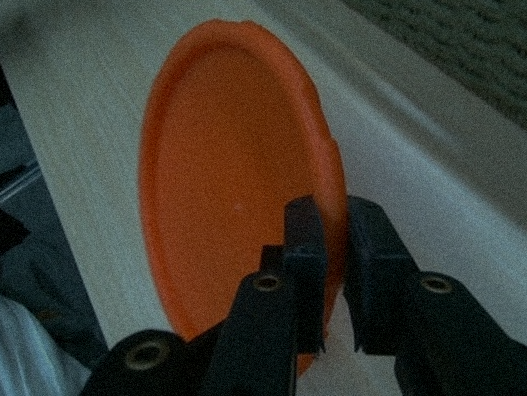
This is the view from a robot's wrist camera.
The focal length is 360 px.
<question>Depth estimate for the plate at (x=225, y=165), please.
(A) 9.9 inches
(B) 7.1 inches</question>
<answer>B</answer>
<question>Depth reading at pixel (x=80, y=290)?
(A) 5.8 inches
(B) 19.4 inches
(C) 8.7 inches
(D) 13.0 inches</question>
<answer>D</answer>
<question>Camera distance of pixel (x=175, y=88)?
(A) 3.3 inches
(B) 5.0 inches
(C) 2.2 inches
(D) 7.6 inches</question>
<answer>D</answer>
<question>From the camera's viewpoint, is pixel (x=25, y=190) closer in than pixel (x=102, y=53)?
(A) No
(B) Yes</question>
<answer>A</answer>
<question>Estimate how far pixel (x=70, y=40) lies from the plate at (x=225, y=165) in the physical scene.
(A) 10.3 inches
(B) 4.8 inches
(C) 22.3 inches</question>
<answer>A</answer>
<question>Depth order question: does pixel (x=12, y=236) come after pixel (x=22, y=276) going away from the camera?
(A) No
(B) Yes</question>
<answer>B</answer>
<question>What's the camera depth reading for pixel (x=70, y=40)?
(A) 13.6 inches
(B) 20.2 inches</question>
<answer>A</answer>
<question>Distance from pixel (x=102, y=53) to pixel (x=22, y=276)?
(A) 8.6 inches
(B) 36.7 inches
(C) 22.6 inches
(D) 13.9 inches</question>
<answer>A</answer>
